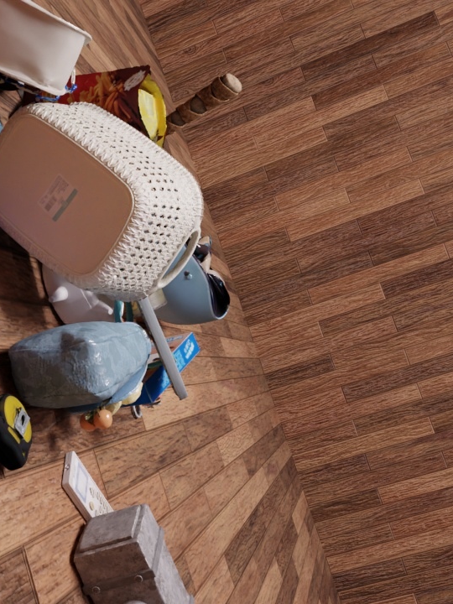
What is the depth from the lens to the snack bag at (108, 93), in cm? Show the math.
Edges: (55, 100), (162, 144)
True size across the view: about 14.7 cm
Size in pixels = sqrt((162 - 55)^2 + (144 - 100)^2) = 116 px
Focal length: about 770 px
Distance from the camera = focal length * true size / size in pixels = 770 * 14.7 / 116 = 97.6 cm
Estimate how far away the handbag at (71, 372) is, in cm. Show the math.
Edges: (11, 374), (152, 349)
True size across the view: about 15.7 cm
Size in pixels = sqrt((152 - 11)^2 + (374 - 349)^2) = 143 px
Distance from the camera = focal length * true size / size in pixels = 770 * 15.7 / 143 = 84.5 cm
